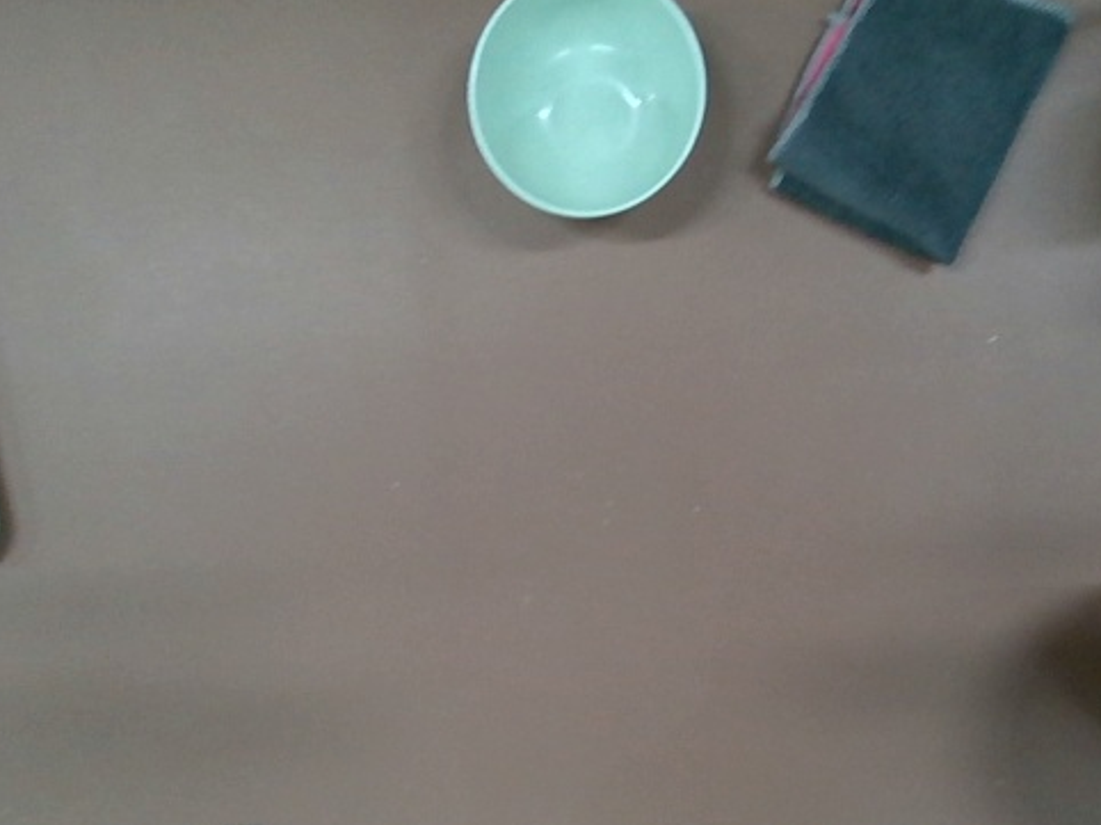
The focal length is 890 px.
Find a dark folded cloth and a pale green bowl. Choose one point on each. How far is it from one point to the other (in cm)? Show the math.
Dark folded cloth: at (923, 110), depth ≈ 46.9 cm
Pale green bowl: at (588, 97), depth ≈ 48.4 cm
Gap across the image ≈ 18.0 cm
Depth gap = 48.4 − 46.9 = 1.5 cm
Distance = √(gap across the image² + depth gap²) = √(18.0² + 1.5²) = 18.1 cm
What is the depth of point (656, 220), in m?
0.51
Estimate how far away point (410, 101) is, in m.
0.50
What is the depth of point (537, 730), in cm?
57.1
